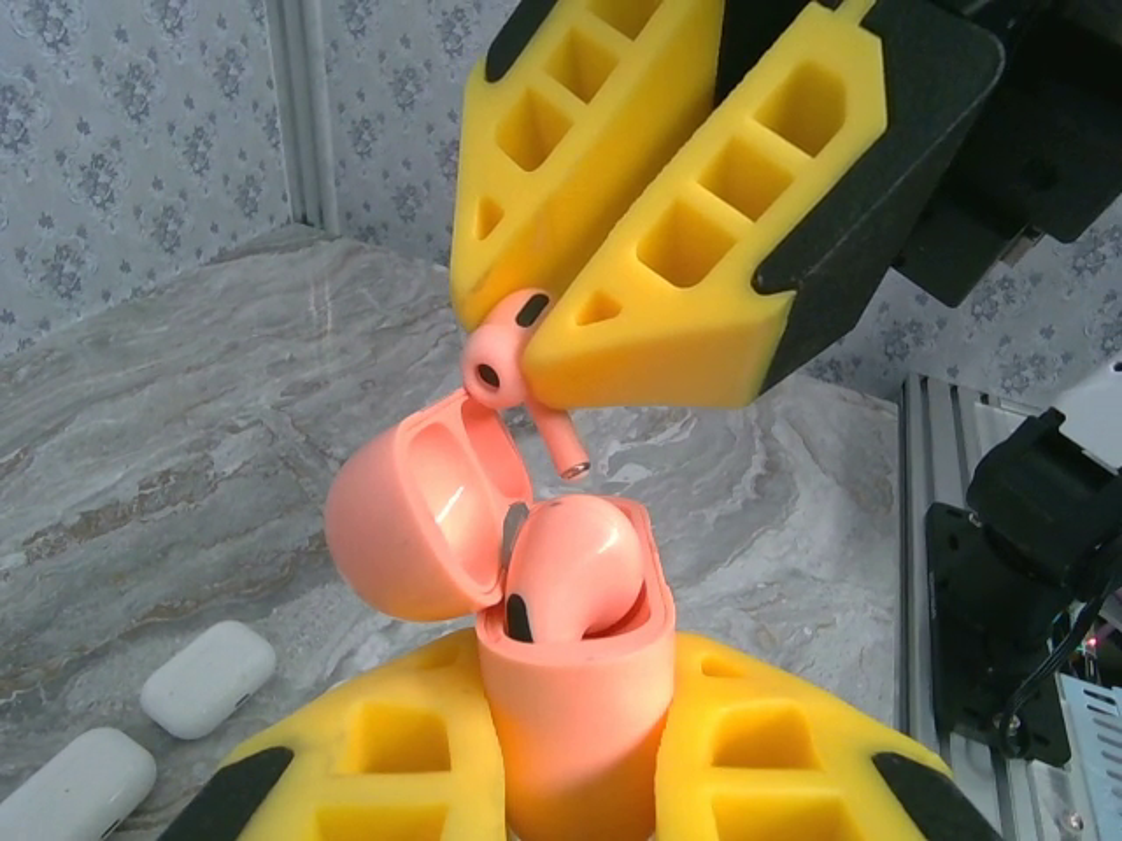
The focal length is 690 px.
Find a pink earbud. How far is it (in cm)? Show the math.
Location: (574, 577)
Edges: (509, 569), (642, 569)
Size in pixels = 642 - 509 = 133 px
Real size ~ 1.4 cm
Depth = focal length * real size / size in pixels = 690 * 1.4 / 133 = 7.3 cm
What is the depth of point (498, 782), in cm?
5.8
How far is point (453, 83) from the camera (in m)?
0.730
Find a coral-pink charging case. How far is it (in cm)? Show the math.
Location: (418, 503)
Edges: (387, 432), (482, 609)
Size in pixels = sqrt((482 - 387)**2 + (609 - 432)**2) = 201 px
Real size ~ 2.0 cm
Depth = focal length * real size / size in pixels = 690 * 2.0 / 201 = 6.9 cm
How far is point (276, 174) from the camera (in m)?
0.811
